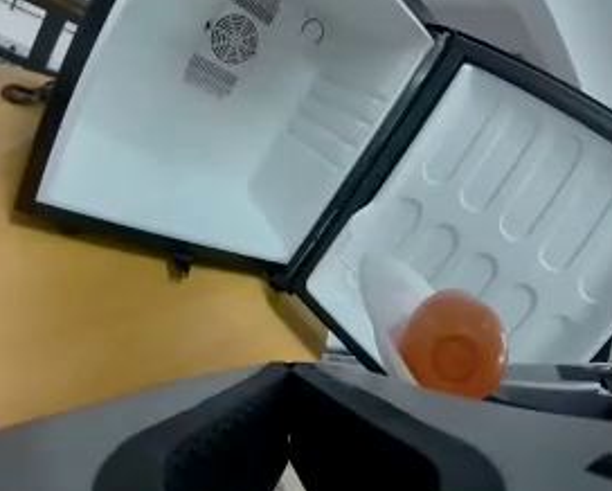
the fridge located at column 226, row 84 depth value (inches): 21
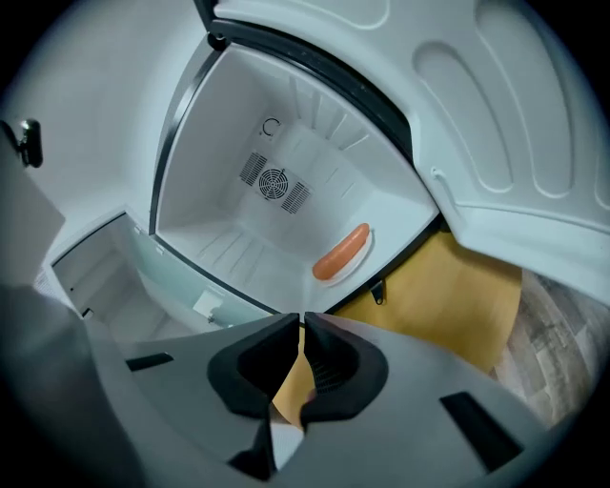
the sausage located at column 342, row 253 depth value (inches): 12
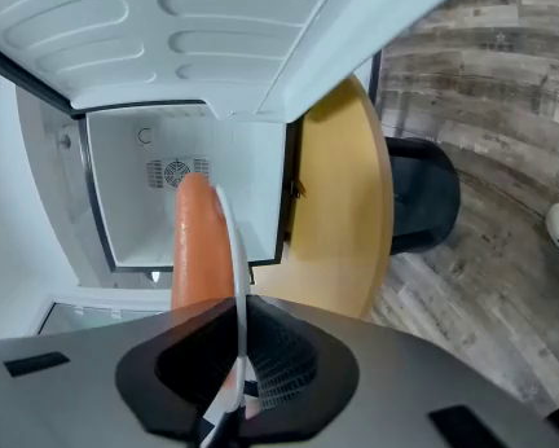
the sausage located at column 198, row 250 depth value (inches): 4
